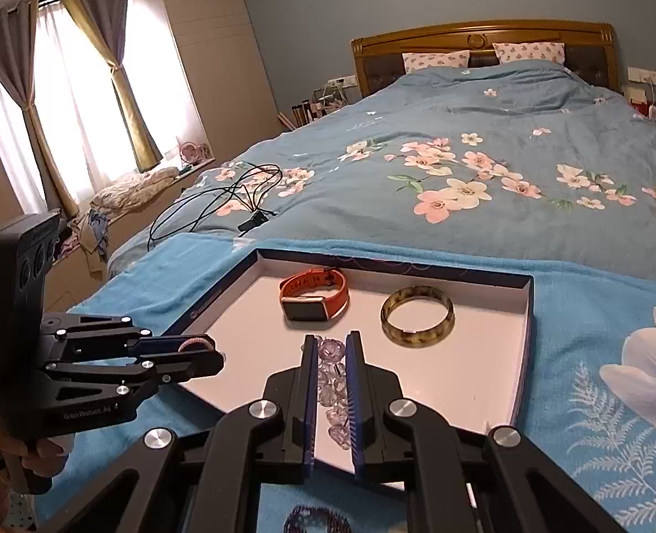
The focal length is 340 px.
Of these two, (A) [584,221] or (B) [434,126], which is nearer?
(A) [584,221]

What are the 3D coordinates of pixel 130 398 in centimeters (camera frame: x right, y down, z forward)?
(-9.9, 6.6, 14.0)

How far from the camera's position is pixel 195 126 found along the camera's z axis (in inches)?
90.87

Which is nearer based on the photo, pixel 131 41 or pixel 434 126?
pixel 434 126

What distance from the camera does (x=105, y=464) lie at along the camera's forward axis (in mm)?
209

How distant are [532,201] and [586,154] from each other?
416mm

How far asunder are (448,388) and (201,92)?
2.646 meters

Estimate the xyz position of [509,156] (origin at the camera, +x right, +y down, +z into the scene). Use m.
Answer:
(0.450, -0.271, 0.720)

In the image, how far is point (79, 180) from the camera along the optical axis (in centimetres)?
189.4

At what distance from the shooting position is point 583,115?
92.3cm

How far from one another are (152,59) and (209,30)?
50.4cm

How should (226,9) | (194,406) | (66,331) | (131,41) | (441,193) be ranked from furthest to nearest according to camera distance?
(226,9)
(131,41)
(441,193)
(194,406)
(66,331)

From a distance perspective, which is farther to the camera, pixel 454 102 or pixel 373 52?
pixel 373 52

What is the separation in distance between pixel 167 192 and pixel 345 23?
70.59 inches

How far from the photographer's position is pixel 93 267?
1.772 m

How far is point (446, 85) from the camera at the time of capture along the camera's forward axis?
1554 millimetres

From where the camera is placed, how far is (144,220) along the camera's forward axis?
2.041 m

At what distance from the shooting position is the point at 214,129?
2.372 meters

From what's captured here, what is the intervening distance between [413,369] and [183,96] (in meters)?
2.639

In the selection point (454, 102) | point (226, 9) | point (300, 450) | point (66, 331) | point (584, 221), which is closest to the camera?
point (300, 450)

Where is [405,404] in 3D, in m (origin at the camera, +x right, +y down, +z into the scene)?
(0.020, 0.036, 0.081)

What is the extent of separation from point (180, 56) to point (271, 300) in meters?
2.484

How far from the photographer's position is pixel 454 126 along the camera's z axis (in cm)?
89.7
